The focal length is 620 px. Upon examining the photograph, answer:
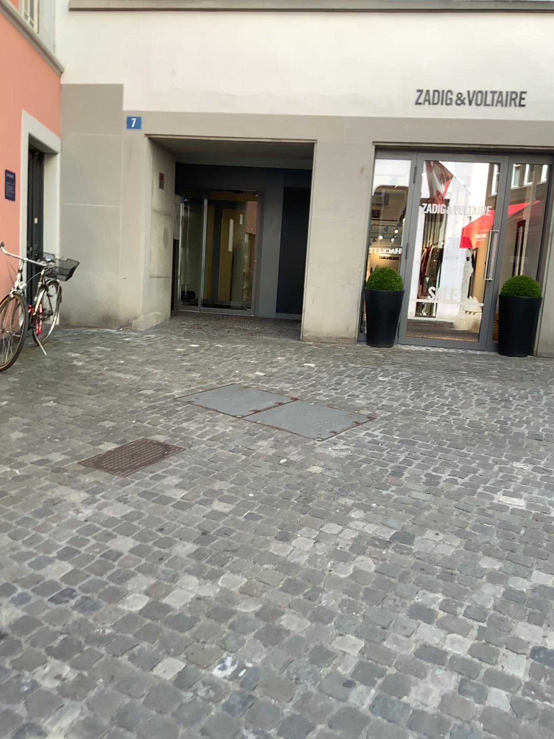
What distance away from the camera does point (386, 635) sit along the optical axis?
205 centimetres

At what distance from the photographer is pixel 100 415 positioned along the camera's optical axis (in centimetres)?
428

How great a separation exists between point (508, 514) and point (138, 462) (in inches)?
77.5

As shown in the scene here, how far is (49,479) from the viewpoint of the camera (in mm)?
3189

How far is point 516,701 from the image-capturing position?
1.78 metres

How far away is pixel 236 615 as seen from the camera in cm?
212

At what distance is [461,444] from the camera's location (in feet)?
13.0

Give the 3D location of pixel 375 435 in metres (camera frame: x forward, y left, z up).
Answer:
(4.06, -0.64, -0.45)

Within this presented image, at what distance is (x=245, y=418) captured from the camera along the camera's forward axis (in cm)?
434

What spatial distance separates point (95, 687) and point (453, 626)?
3.85 feet

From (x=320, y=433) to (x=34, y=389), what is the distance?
2349 mm

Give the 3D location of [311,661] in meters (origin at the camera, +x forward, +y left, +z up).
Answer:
(1.91, -0.10, -0.91)

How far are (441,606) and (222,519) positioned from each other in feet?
3.44

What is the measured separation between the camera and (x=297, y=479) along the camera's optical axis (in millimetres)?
3307

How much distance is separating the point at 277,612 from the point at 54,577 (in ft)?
2.82

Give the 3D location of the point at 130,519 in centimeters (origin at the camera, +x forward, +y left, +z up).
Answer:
(279, 67, -69)

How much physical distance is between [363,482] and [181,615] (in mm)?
1444

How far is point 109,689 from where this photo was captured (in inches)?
69.6
